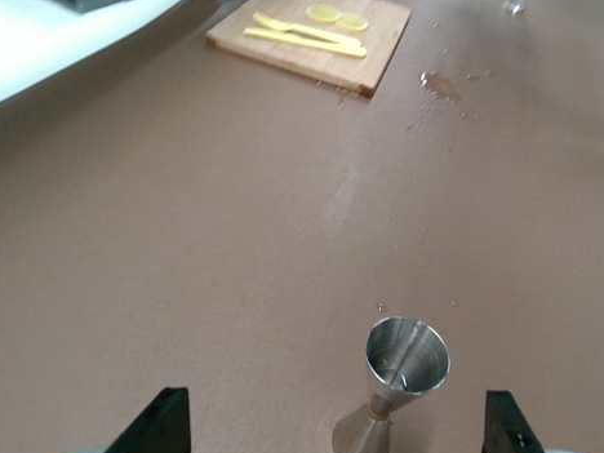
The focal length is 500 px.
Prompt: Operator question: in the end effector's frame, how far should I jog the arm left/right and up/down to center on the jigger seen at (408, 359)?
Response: Right: 33 mm, down: 43 mm.

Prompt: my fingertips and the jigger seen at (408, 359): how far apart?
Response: 153 mm.

